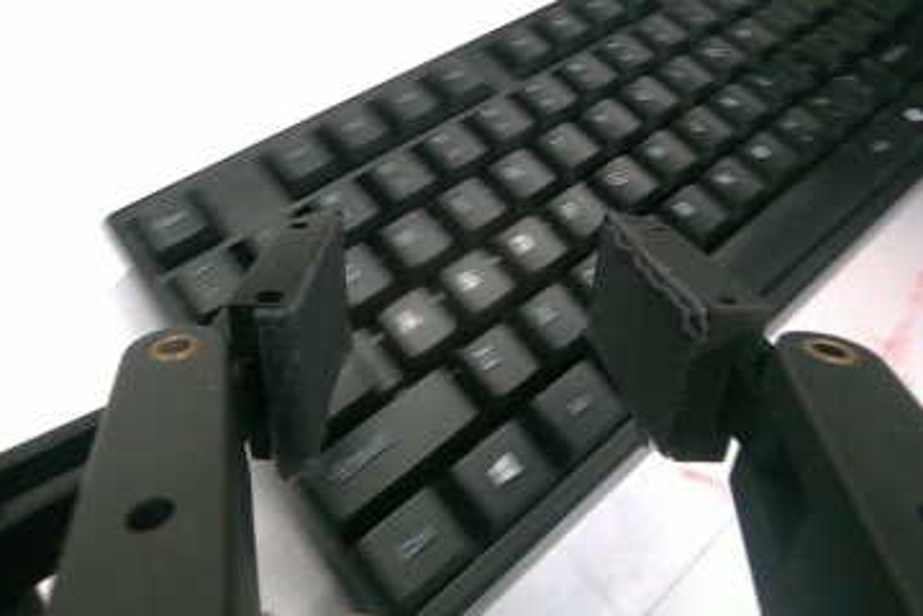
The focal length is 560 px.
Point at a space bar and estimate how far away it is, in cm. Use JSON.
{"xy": [767, 247], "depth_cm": 15.5}
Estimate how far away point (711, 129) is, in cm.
17.2
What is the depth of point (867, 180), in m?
0.17
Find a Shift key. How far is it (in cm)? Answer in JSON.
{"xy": [375, 463], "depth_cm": 11.7}
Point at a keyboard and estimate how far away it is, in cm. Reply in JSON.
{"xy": [744, 119], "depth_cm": 17.6}
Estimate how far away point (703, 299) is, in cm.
8.0
